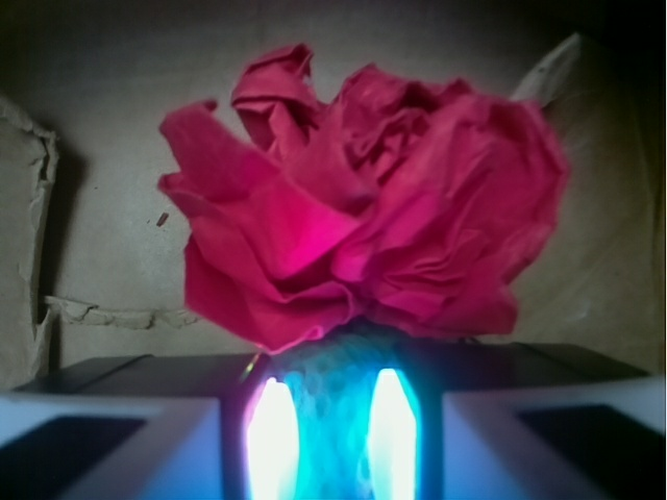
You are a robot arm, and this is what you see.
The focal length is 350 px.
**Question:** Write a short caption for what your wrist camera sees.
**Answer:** Crumpled pinkish-red paper at the gripper, above torn cardboard

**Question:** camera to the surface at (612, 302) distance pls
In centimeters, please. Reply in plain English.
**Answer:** That's 7.7 cm.

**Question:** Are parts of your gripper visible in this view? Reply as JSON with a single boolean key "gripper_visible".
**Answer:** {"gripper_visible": true}

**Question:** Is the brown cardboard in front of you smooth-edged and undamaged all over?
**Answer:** No, it's torn, with ragged edges on the left.

